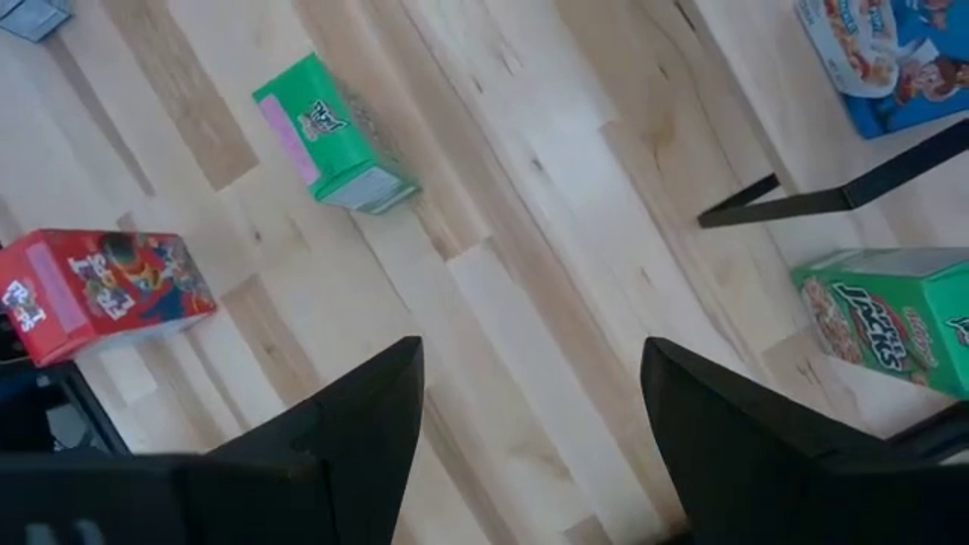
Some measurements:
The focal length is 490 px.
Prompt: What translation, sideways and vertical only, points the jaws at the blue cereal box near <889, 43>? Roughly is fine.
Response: 6 inches right / 3 inches up

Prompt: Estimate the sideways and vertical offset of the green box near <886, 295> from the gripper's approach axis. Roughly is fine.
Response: 9 inches right / 2 inches down

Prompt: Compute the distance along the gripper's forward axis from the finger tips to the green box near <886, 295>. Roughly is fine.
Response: 7 inches

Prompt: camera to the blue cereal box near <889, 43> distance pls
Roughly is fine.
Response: 7 inches

